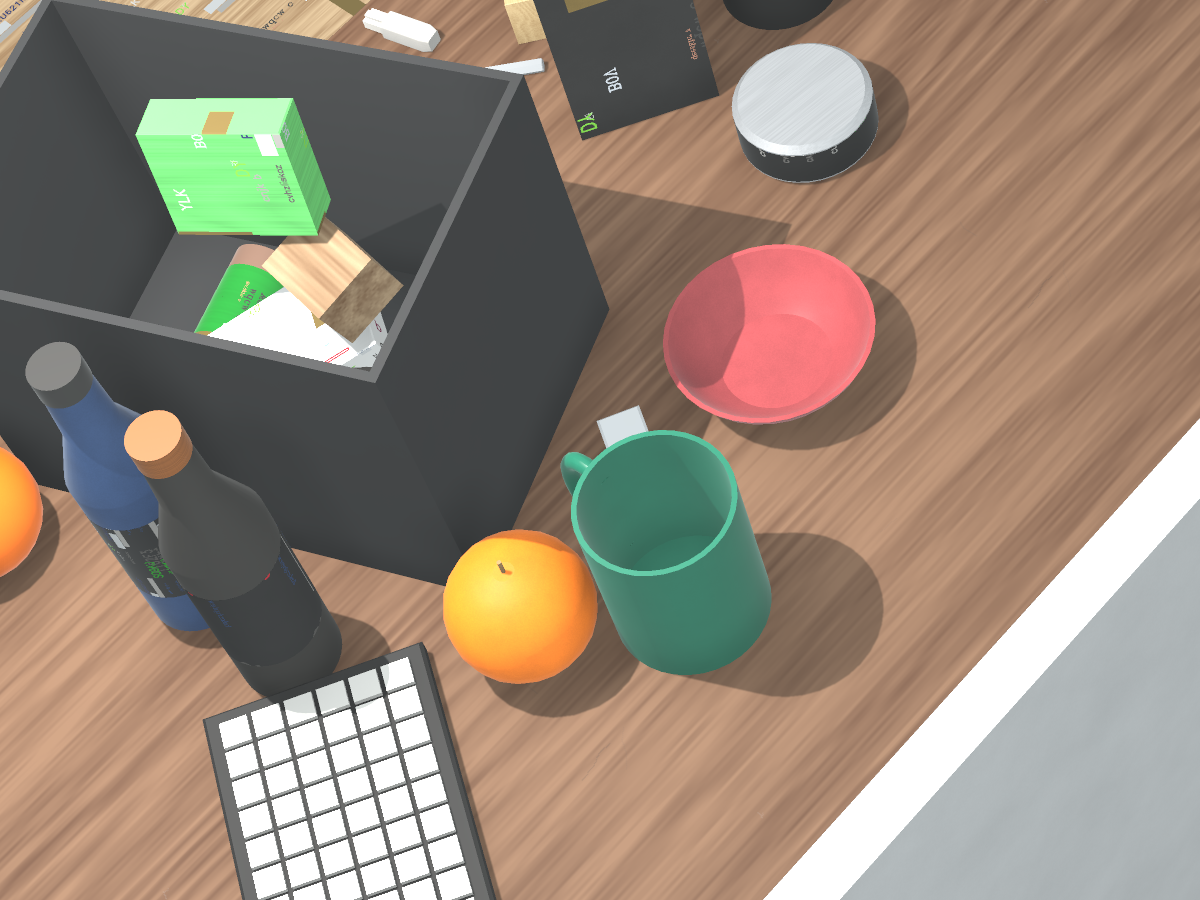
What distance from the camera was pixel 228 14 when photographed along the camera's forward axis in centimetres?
288.8

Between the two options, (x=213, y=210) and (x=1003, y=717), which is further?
(x=213, y=210)

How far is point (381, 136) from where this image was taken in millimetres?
1611

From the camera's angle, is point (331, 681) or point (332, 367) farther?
point (331, 681)

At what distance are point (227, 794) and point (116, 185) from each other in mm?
393

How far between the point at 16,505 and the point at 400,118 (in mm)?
316

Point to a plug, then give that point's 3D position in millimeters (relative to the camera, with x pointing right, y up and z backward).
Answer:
[402, 29], at (-126, 269, -1831)

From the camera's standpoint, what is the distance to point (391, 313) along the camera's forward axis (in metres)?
1.724

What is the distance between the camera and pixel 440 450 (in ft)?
4.972

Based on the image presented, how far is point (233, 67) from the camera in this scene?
160.6 cm

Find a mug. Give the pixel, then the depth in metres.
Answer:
(664, 526), 1.584 metres

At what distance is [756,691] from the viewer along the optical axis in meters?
1.540

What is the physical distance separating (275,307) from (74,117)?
0.538ft

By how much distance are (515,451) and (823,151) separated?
0.263m

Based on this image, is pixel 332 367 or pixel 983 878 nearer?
pixel 983 878

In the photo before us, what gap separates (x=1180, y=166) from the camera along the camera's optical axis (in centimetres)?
166.3

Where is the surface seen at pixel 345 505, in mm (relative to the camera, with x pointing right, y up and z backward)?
(-140, -30, -1571)

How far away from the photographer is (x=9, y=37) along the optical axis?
293.6 cm

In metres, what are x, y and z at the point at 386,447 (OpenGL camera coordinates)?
(-0.111, 0.001, -1.487)
